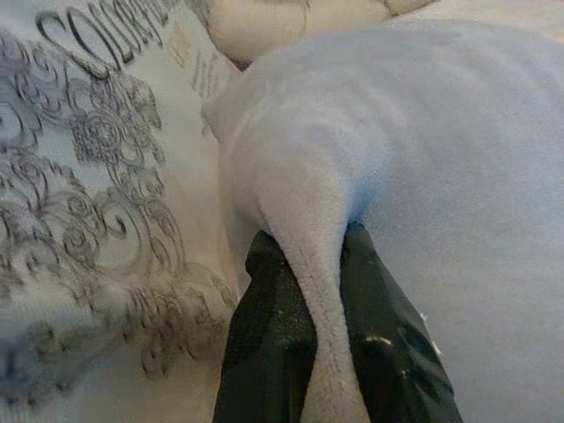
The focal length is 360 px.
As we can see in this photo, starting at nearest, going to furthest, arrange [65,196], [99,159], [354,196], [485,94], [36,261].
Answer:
1. [354,196]
2. [485,94]
3. [36,261]
4. [65,196]
5. [99,159]

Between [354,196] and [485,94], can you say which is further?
[485,94]

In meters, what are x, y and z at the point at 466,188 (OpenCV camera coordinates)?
(0.057, -0.008, 0.113)

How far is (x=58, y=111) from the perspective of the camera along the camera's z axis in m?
0.221

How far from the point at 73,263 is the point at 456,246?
0.547 ft

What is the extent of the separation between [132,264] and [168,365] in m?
0.061

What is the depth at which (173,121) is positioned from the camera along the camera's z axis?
39.1 cm

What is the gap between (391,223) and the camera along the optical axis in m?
0.106

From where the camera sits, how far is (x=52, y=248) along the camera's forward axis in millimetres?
167

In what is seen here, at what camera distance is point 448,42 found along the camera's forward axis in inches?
5.64

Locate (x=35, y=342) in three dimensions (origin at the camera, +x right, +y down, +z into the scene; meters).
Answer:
(-0.094, 0.049, 0.137)

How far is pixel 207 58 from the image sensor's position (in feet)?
2.296

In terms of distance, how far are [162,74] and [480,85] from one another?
38.7 centimetres

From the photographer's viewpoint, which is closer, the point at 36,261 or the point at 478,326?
the point at 478,326

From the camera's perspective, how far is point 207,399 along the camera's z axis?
0.721 ft

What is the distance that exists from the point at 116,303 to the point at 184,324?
57mm

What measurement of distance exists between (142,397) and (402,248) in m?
0.145

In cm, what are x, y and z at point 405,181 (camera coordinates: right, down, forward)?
(3.5, -1.0, 10.6)

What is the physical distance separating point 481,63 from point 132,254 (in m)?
0.203

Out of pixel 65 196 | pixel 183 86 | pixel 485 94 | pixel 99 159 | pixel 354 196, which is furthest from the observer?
pixel 183 86

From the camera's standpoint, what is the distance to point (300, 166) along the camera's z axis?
7.9 cm

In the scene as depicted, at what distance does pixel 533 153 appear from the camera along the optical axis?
0.398 ft

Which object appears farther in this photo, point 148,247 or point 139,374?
point 148,247
